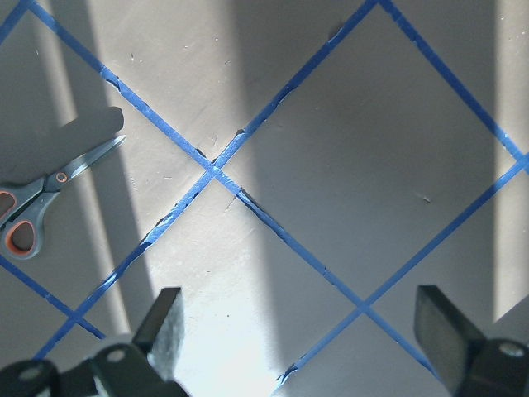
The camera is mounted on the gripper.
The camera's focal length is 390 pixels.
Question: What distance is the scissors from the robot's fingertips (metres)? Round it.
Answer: 0.35

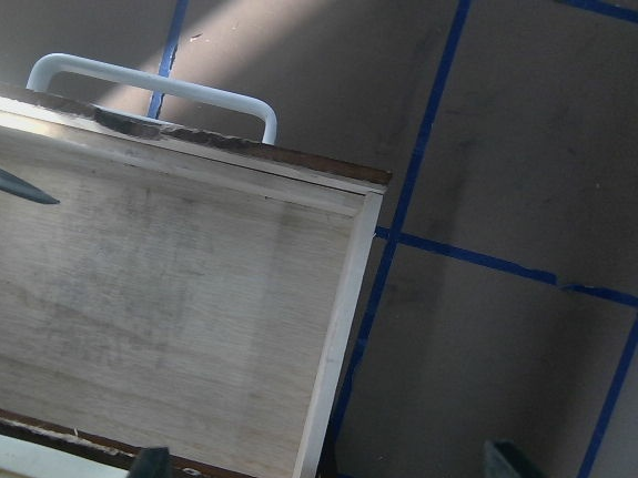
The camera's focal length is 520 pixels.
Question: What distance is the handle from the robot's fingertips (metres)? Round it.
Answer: 0.30

